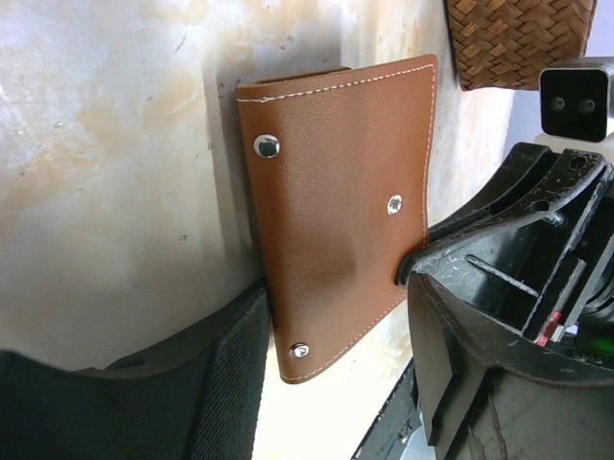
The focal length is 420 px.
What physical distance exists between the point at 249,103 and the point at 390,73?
52mm

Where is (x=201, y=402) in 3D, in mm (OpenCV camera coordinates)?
(-19, 32, 78)

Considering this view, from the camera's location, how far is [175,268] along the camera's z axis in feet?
0.379

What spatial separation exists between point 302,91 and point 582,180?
0.515ft

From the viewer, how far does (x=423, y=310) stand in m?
0.114

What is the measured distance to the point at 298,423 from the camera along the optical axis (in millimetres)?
207

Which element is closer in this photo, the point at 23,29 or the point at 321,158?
the point at 23,29

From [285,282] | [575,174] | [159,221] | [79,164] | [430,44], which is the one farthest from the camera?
[430,44]

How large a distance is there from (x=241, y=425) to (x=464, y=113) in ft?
1.061

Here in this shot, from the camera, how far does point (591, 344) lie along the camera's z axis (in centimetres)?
27.9

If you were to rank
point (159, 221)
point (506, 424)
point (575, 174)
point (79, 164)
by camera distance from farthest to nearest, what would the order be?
point (575, 174), point (159, 221), point (79, 164), point (506, 424)

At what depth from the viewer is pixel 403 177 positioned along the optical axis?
0.156m

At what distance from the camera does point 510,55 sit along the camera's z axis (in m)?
0.247

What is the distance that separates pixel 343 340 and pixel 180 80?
0.108 metres

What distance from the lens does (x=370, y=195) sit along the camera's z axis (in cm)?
14.5

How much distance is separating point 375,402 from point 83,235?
283mm

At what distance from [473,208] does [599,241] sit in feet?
0.223

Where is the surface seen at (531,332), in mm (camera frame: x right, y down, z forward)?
(111, 51, 195)

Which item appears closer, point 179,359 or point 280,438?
point 179,359

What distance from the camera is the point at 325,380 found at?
22.3 centimetres

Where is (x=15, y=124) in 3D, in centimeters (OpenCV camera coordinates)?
(-5.1, -1.9, 7.7)

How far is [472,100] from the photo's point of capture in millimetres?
359
